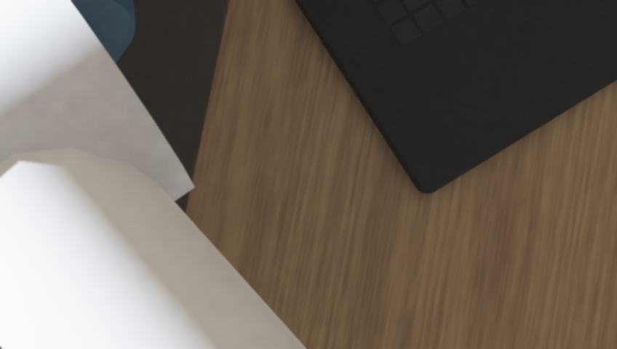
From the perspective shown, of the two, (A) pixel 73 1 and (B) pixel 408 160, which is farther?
(B) pixel 408 160

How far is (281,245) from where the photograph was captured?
913mm

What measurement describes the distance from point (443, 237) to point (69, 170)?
0.596m

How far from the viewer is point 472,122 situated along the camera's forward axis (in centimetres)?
91.9

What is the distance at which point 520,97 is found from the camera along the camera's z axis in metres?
0.922

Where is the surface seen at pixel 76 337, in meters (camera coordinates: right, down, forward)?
(-0.057, 0.040, 0.317)

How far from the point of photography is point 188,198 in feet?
3.015

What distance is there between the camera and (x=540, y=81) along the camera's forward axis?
925 mm

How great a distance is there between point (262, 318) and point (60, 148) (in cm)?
7.4

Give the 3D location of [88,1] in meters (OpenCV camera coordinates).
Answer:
(-0.082, -0.065, 0.485)

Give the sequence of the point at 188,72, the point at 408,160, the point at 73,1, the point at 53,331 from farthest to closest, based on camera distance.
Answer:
the point at 188,72 → the point at 408,160 → the point at 73,1 → the point at 53,331

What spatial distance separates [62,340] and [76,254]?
2.2cm

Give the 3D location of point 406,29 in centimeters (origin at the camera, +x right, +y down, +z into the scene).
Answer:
(7.0, -10.4, 93.1)

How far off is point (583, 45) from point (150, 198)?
640 mm

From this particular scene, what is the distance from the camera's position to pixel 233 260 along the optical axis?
2.987 feet

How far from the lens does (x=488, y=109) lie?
36.24 inches

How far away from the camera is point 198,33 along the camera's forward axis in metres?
1.402

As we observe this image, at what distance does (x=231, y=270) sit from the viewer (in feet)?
1.122

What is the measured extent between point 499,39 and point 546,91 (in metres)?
0.050

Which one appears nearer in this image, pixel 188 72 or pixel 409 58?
pixel 409 58

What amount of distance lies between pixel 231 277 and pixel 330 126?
1.969 feet

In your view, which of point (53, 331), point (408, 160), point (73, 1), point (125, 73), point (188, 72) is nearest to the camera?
point (53, 331)
